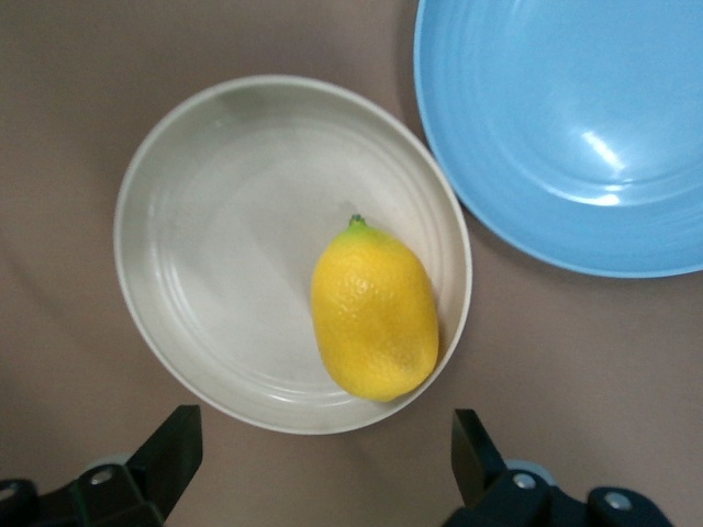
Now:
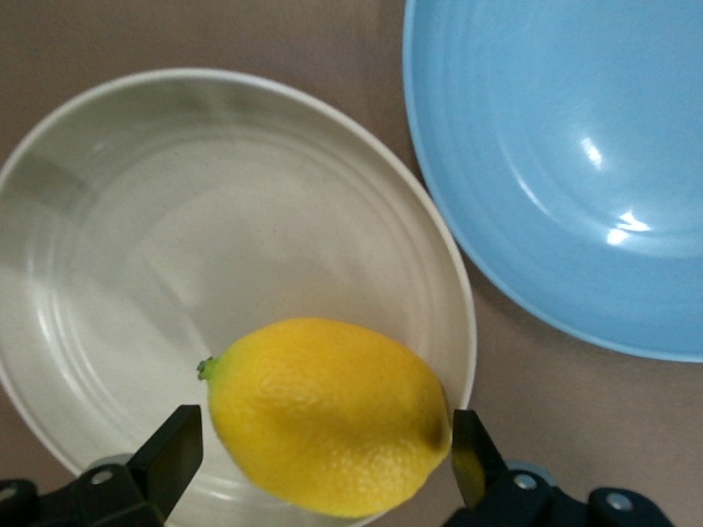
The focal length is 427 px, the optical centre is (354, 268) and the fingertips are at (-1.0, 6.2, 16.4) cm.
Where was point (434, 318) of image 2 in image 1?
[442, 256]
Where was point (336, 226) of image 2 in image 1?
[369, 188]
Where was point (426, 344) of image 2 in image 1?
[437, 276]
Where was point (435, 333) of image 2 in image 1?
[443, 267]
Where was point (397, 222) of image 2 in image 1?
[413, 183]
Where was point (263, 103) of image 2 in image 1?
[315, 99]
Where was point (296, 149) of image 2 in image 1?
[338, 132]
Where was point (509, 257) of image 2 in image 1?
[496, 206]
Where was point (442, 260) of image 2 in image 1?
[446, 210]
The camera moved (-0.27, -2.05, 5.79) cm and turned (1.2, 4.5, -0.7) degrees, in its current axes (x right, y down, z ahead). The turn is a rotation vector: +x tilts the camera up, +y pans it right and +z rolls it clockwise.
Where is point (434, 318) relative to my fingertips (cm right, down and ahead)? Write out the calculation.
Same point in image 1: (442, 256)
Lens distortion: small
Corrected for the turn = (442, 256) rotated by (-1.2, -4.5, 0.7) degrees = (408, 266)
Disparity in y = 266 - 318 = -52 px
Pixels from centre = 266 - 268 = -2 px
Depth = (focal length × move down - pixels from centre × move ahead) / disparity = (427 × (-2.05) - (-2) × 5.79) / (-52) = (-875.35 - (-11.58)) / (-52) = -863.77 / (-52) = 16.6 cm
Right of the camera = (x - centre x) × depth / focal length = (434 - 354) × 16.6 / 427 = 3.1 cm
Down from the camera = (y - centre y) × depth / focal length = (318 - 268) × 16.6 / 427 = 1.9 cm
From the fingertips = (right, down, depth) - fingertips = (3.1, 1.9, 16.6) - (-1.0, 6.2, 16.4) = (4.1, -4.3, 0.2) cm
Is that point where the fingertips would close? no
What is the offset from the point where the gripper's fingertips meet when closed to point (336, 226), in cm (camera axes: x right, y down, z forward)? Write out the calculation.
Same point in image 1: (369, 188)
Lens distortion: small
Corrected for the turn = (369, 188) rotated by (-1.2, -4.5, 0.7) degrees = (336, 197)
Disparity in y = 197 - 226 = -29 px
Pixels from centre = 197 - 268 = -71 px
Depth = (focal length × move down - pixels from centre × move ahead) / disparity = (427 × (-2.05) - (-71) × 5.79) / (-29) = (-875.35 - (-411.09)) / (-29) = -464.26 / (-29) = 16.0 cm
Right of the camera = (x - centre x) × depth / focal length = (336 - 354) × 16.0 / 427 = -0.7 cm
Down from the camera = (y - centre y) × depth / focal length = (226 - 268) × 16.0 / 427 = -1.6 cm
From the fingertips = (right, down, depth) - fingertips = (-0.7, -1.6, 16.0) - (-1.0, 6.2, 16.4) = (0.3, -7.8, -0.4) cm
Is that point where the fingertips would close? no
